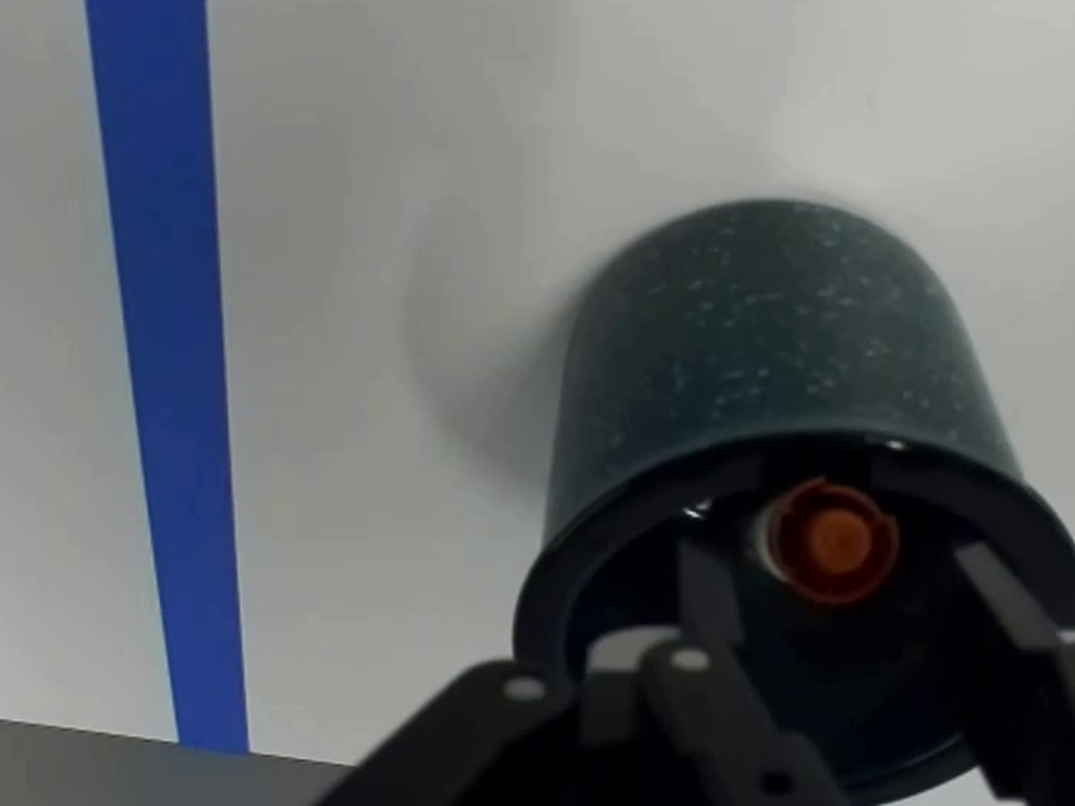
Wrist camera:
Compared to 3.2 centimetres, is the marker wider?
Answer: Nope.
Distance of the cup from the lens?
Answer: 19.5 centimetres.
The marker — depth?
Answer: 16.0 centimetres.
